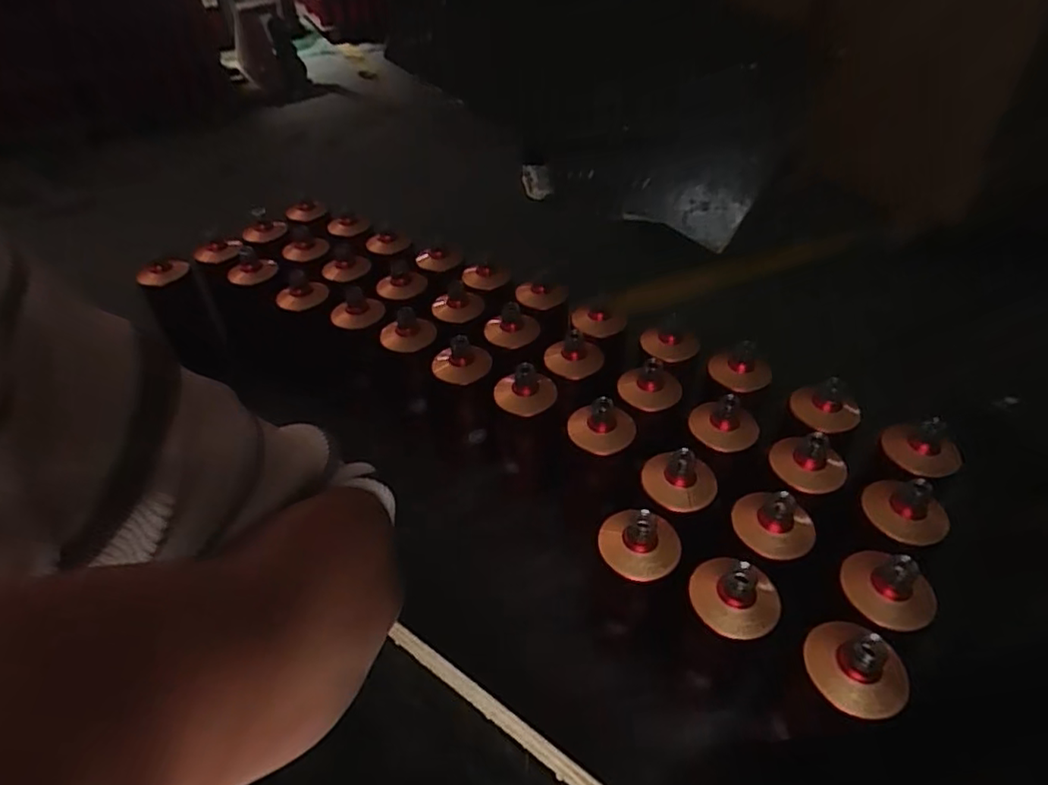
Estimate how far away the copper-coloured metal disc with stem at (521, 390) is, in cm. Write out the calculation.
Edge pixels: (503, 411), (547, 376)
Actual span ≈ 6.9 cm
Span in pixels = sqrt((547 - 503)^2 + (411 - 376)^2) = 56 px
Focal length ≈ 600 px
Distance from the camera = focal length * actual span / span in pixels = 600 * 6.9 / 56 = 73.9 cm
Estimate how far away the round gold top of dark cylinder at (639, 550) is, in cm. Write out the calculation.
Edge pixels: (597, 546), (681, 546)
Actual span ≈ 8.1 cm
Span in pixels = 681 - 597 = 84 px
Distance from the camera = focal length * actual span / span in pixels = 600 * 8.1 / 84 = 57.9 cm
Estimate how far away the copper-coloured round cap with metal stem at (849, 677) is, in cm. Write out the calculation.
Edge pixels: (805, 671), (906, 671)
Actual span ≈ 8.2 cm
Span in pixels = 906 - 805 = 101 px
Distance from the camera = focal length * actual span / span in pixels = 600 * 8.2 / 101 = 48.7 cm
